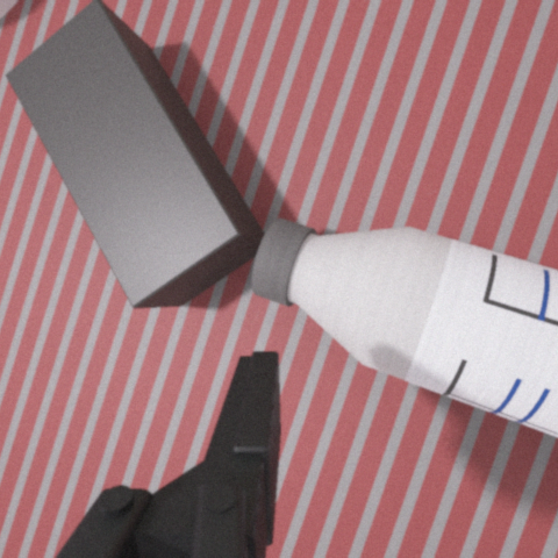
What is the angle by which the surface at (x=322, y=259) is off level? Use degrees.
29
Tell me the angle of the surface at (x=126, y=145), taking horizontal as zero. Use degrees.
0
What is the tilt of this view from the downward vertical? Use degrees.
16
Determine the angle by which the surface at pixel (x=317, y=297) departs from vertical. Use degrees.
56
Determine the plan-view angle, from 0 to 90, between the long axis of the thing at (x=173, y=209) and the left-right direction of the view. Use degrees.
58
